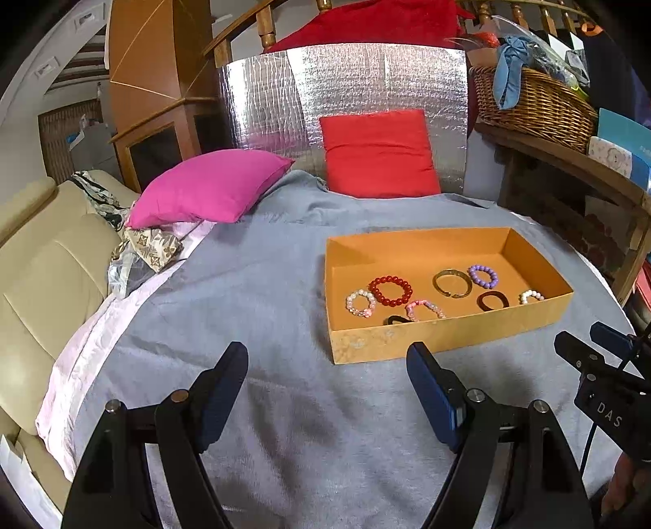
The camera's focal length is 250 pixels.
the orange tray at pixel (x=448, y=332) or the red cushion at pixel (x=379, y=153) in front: the orange tray
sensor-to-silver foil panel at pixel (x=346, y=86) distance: 0.75 meters
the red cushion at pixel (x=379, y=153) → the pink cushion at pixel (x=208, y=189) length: 0.60 meters
